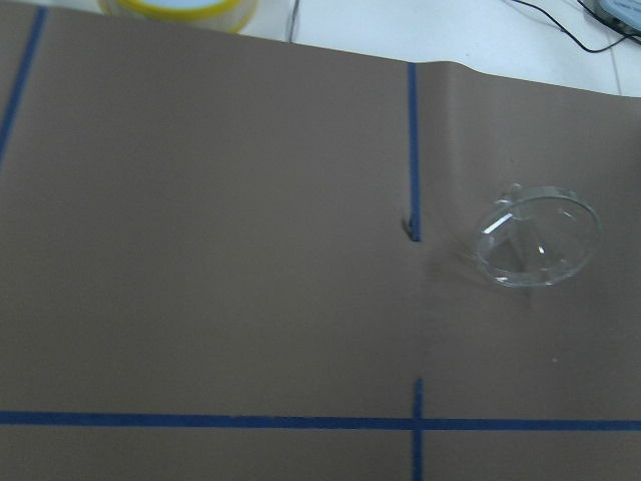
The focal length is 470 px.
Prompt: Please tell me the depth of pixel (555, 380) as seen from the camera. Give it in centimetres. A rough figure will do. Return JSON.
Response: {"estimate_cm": 46}

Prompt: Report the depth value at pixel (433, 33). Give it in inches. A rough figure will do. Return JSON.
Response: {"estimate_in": 28}

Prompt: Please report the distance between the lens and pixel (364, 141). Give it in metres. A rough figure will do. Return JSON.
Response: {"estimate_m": 0.50}

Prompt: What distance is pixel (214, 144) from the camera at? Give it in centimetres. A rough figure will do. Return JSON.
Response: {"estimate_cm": 46}

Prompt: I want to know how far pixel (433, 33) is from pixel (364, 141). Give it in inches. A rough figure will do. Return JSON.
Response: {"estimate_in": 12}

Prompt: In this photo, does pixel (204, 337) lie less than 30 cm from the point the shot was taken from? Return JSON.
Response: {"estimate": false}

